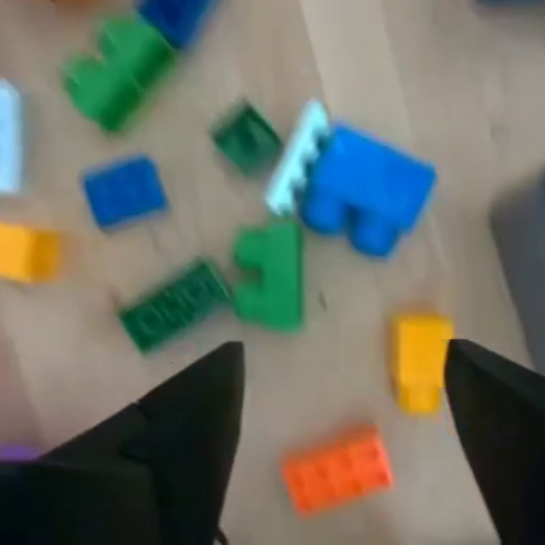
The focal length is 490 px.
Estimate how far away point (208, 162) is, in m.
0.305
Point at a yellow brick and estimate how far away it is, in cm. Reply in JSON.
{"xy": [6, 250], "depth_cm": 27.6}
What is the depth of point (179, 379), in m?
0.084
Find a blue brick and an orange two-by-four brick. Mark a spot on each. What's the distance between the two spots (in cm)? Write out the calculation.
Blue brick: at (123, 186), depth ≈ 28.8 cm
Orange two-by-four brick: at (339, 471), depth ≈ 28.7 cm
Gap in the image plane ≈ 21.1 cm
Depth gap = 28.8 - 28.7 = 0.1 cm
Straight-line distance = √(gap in the image plane² + depth gap²) = √(21.1² + 0.1²) = 21.1 cm
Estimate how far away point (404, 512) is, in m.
0.307
